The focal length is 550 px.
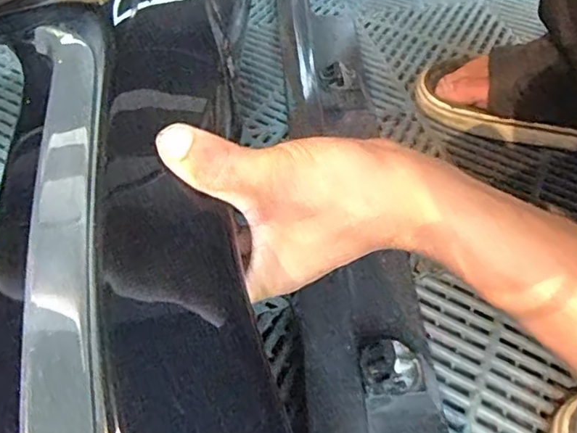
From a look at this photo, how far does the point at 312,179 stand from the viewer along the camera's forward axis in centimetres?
23.6

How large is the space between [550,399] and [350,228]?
0.245 m

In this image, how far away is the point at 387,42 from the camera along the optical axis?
668 mm

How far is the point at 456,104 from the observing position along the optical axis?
54.9cm

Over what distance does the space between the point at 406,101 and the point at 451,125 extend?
0.194 ft

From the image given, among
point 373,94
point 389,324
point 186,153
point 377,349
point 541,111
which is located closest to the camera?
point 186,153

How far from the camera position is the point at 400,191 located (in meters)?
0.243

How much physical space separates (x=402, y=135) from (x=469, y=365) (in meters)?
0.255

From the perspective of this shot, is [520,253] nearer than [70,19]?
Yes

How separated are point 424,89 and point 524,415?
32.1 cm

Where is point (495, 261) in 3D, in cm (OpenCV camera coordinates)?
(8.8, 1.8, 24.0)

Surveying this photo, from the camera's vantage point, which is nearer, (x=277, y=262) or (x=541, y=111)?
(x=277, y=262)

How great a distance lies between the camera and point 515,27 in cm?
70.1

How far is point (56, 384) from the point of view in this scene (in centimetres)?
20.8

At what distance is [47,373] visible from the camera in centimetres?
20.8

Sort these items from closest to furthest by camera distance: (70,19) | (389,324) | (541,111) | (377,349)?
(70,19) < (377,349) < (389,324) < (541,111)

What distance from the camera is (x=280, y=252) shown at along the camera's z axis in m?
0.260

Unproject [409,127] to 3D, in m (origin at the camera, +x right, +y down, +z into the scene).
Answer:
(0.130, -0.096, 0.579)

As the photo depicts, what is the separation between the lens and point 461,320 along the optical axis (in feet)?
1.425

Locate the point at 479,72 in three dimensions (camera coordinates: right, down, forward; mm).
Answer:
(197, -150, 554)

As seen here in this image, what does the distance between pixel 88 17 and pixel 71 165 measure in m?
0.113

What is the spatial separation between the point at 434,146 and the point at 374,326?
227mm

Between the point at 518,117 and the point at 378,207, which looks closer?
the point at 378,207
